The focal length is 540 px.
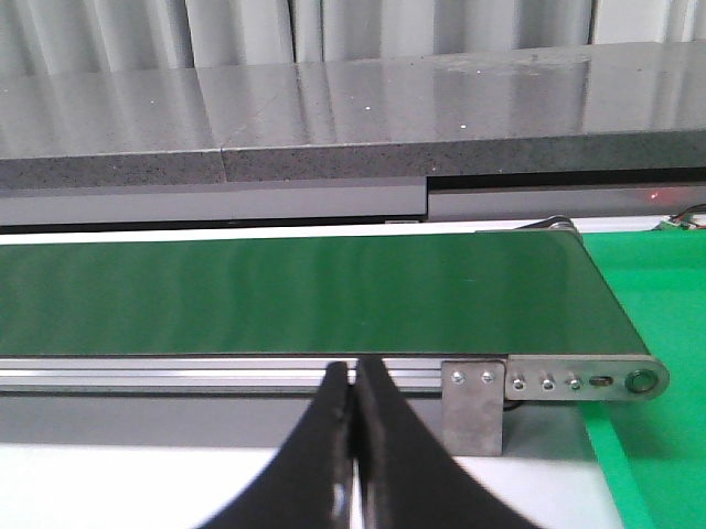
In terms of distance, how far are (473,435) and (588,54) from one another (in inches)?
34.68

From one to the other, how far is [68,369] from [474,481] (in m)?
0.31

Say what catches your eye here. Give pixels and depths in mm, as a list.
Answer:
- metal bracket [474,402]: 304 mm
- green mat [651,441]: 319 mm

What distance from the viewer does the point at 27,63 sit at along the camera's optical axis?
1290mm

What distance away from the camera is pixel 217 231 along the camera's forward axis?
629mm

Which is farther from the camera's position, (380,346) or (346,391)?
(380,346)

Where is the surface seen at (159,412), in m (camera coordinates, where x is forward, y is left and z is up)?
(0.372, 0.129, -0.110)

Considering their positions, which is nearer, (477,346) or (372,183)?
(477,346)

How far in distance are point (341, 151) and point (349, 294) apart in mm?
257

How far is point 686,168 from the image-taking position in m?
0.58

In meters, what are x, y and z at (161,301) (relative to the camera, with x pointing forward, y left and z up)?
(0.365, 0.126, -0.033)

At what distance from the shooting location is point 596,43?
109.2 centimetres

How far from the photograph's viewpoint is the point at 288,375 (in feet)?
1.01

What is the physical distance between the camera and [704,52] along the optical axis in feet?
3.03

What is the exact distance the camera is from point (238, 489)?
1.026ft

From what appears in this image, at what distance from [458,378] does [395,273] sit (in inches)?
3.94

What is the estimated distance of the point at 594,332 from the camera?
0.30 meters

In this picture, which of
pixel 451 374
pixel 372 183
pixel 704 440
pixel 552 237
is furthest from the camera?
pixel 372 183
